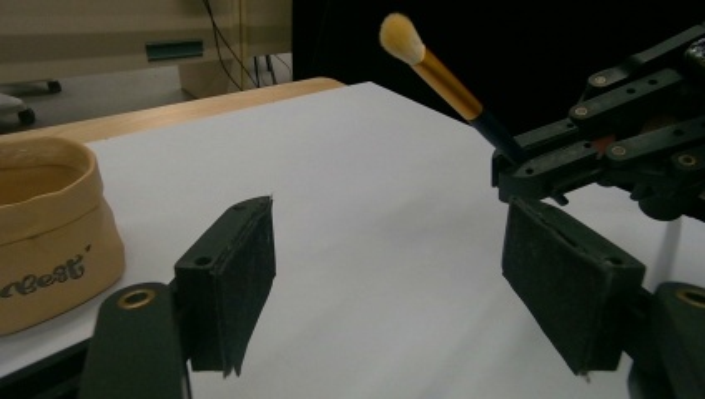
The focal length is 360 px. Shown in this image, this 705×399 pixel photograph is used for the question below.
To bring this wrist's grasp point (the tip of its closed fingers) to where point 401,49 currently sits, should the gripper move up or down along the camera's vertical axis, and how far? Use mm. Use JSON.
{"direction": "up", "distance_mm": 50}

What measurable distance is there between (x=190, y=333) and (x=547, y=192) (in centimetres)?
15.3

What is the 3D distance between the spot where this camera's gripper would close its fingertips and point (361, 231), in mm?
180

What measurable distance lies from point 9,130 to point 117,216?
1.650 metres

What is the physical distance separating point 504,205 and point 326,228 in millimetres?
182

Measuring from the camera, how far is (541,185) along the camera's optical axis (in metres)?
0.158

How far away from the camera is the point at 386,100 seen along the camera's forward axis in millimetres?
543

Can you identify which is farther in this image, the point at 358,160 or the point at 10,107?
the point at 10,107

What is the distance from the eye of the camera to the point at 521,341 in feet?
0.748

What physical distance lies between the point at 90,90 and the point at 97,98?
10.5 cm

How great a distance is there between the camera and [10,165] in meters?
0.197

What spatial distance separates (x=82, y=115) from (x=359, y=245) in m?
1.818

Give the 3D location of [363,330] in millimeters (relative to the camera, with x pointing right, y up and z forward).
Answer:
(6, -80, 220)

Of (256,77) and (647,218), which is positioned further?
(256,77)

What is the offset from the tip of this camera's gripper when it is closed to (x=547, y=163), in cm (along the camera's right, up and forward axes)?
(7.4, 2.3, 4.1)

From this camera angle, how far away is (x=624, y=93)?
0.166 m

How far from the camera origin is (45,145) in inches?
7.92

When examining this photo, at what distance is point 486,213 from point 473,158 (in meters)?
0.109

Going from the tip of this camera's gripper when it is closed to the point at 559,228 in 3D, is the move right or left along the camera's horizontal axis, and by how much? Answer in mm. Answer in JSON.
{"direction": "right", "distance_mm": 37}

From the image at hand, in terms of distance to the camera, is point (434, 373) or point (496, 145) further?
point (434, 373)

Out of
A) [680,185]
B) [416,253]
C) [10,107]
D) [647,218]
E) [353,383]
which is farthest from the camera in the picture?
[10,107]

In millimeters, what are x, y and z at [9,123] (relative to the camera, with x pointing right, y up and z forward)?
(-1376, 303, 1435)

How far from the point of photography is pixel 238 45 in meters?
1.528

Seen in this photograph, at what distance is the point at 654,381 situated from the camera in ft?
0.204

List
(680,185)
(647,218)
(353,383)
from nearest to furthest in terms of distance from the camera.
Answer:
(680,185) < (353,383) < (647,218)

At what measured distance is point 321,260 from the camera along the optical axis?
0.262 m

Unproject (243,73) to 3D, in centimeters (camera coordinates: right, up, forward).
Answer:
(-49.0, 56.3, 161.4)
